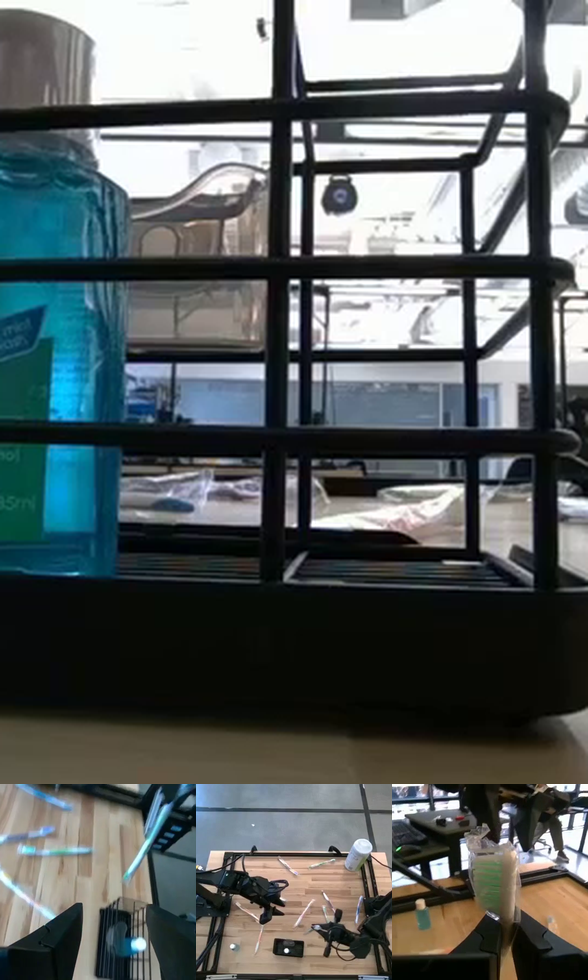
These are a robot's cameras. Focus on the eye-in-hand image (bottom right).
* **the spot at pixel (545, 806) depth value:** 249 mm.
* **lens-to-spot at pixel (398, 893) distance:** 698 mm.
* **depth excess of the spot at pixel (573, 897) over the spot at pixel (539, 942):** 614 mm.
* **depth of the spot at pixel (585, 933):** 528 mm.
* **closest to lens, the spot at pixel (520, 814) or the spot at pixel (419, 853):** The spot at pixel (520, 814).
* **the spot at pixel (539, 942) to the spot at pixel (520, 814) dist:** 224 mm.
